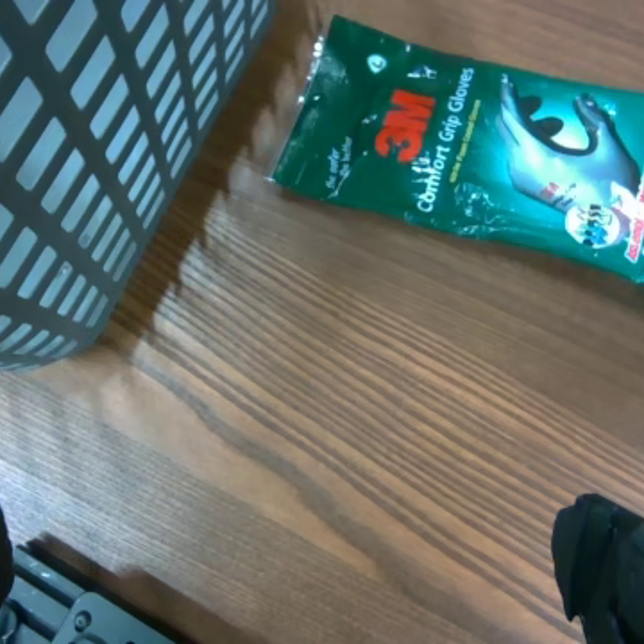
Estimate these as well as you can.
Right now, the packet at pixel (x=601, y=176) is 36.5 centimeters from the gripper tips.
